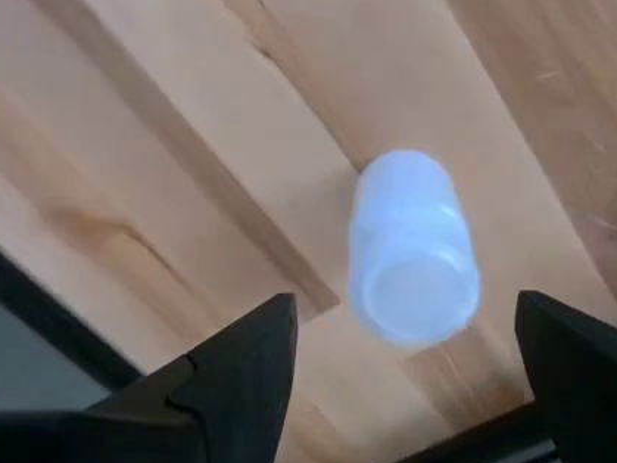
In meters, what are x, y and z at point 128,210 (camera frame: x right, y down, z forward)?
(-0.064, -0.008, 0.181)

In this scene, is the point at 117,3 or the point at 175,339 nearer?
the point at 117,3

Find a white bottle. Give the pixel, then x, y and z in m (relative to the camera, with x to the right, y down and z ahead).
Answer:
(413, 251), at (0.023, 0.004, 0.104)

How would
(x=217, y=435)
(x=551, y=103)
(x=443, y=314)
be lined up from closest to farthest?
(x=217, y=435)
(x=443, y=314)
(x=551, y=103)

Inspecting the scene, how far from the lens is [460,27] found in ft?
0.45

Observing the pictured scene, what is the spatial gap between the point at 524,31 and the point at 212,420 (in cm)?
13.4

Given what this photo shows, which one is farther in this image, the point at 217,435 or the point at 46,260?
the point at 46,260

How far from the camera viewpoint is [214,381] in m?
0.07

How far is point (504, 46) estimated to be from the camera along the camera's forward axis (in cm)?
13.8

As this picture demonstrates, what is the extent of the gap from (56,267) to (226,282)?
6.6 cm

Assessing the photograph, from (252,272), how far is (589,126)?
0.426ft

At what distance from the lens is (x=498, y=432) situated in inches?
7.99

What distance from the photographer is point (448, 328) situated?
10.9cm

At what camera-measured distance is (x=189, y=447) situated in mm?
58

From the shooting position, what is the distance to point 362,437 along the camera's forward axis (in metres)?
0.22

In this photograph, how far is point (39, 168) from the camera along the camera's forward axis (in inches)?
7.02

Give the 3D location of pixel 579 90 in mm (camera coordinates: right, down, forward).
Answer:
(85, -44, 140)

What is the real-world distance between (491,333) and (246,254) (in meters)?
0.10
